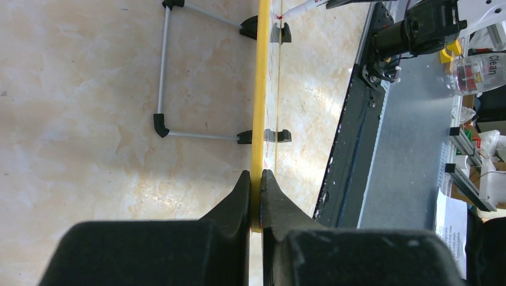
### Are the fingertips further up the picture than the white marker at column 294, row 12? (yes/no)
No

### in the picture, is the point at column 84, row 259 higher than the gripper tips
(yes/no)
No

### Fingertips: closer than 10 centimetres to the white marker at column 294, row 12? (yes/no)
No

